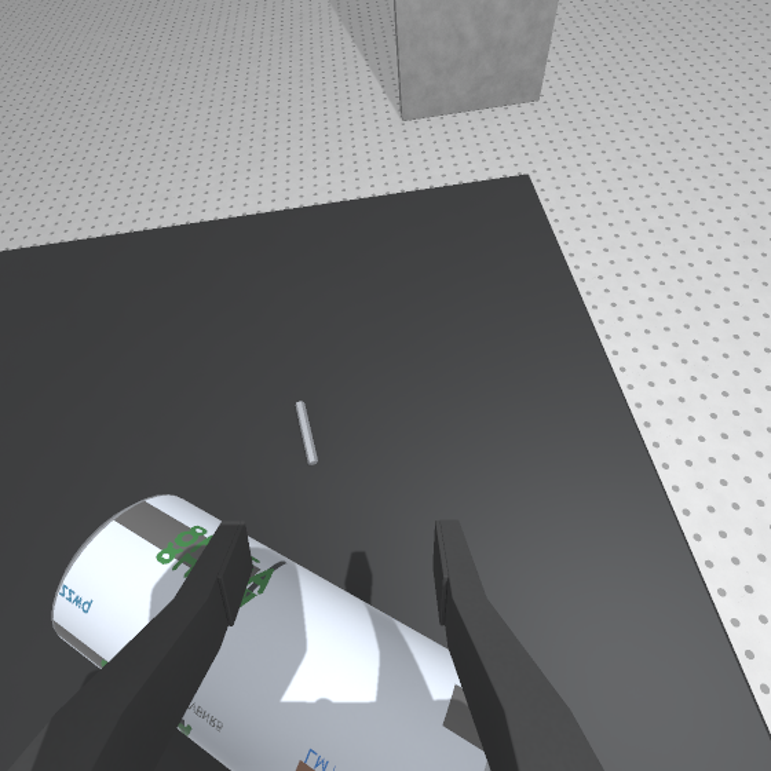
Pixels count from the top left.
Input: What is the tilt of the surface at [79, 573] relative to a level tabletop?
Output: About 11 degrees.
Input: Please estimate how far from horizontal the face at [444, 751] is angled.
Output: About 17 degrees.
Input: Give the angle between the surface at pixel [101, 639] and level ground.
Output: About 36 degrees.
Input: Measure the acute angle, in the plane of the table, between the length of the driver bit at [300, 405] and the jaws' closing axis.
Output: About 74 degrees.
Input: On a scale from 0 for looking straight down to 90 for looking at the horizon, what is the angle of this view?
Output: About 31 degrees.
